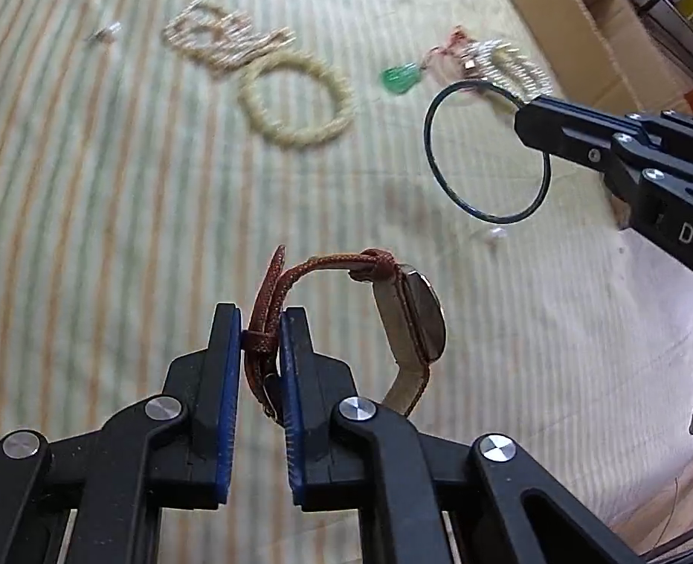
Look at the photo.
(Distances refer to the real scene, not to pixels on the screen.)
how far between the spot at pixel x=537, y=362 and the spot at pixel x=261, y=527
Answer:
17.0 centimetres
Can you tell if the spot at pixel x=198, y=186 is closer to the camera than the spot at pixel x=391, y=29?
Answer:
Yep
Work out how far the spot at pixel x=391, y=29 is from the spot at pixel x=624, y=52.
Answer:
33.5 centimetres
